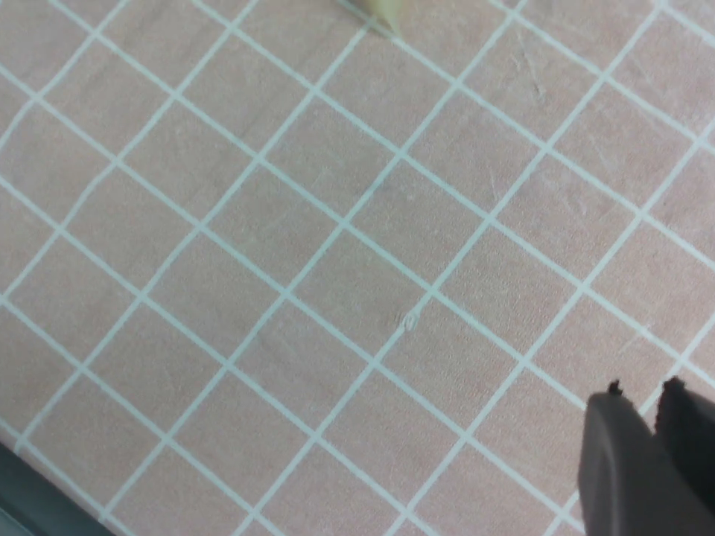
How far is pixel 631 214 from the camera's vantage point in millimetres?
287

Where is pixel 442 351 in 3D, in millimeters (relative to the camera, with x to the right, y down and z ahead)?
(36, 35, 286)

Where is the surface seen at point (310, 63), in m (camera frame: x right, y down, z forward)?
(-0.021, -0.093, 0.310)

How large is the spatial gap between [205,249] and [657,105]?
0.207 meters

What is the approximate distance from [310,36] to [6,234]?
0.165 m

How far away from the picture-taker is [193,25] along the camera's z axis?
31.8 centimetres

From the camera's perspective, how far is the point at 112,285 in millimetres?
304

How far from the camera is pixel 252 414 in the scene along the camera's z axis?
0.290m

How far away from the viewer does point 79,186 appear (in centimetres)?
31.2

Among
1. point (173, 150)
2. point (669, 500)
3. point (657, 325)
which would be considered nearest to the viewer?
point (669, 500)

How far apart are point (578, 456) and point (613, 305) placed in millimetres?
64

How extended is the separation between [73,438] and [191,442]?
5.2cm

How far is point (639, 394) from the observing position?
276 millimetres

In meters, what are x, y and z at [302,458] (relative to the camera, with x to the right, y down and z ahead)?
(-0.023, 0.081, 0.285)

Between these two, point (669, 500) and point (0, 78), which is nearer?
point (669, 500)

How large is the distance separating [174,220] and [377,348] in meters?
0.107

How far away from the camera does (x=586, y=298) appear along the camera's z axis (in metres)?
0.283

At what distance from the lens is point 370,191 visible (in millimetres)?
299

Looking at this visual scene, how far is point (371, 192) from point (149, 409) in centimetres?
13.5

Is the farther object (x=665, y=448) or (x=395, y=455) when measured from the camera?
(x=395, y=455)

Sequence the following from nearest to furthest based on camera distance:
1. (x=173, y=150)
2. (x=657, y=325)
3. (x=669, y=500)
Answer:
(x=669, y=500), (x=657, y=325), (x=173, y=150)

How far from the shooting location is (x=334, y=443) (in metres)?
0.284

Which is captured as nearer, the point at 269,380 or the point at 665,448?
the point at 665,448
